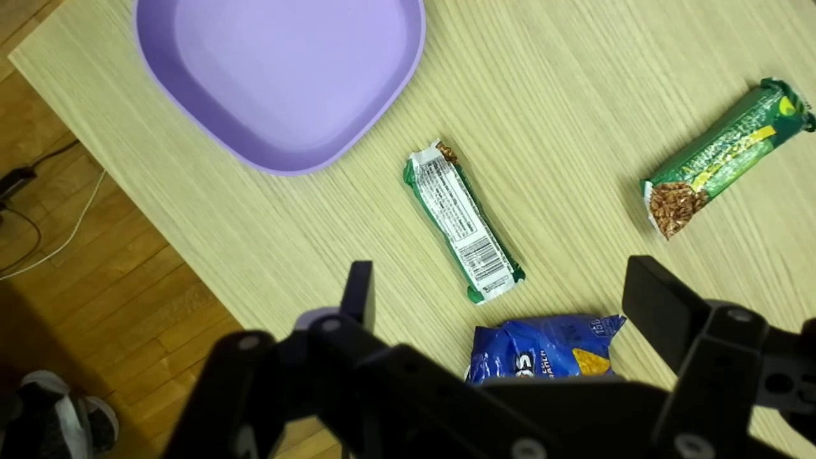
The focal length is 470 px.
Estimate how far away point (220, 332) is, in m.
1.224
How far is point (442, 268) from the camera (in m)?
0.394
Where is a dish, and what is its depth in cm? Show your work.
Location: (300, 83)
Edges: (160, 88), (403, 88)
Apparent size = 403 − 160 = 243 px
True size ≈ 17.6 cm
Distance = focal length × true size ÷ apparent size = 470 × 17.6 ÷ 243 = 34.0 cm
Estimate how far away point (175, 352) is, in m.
1.245
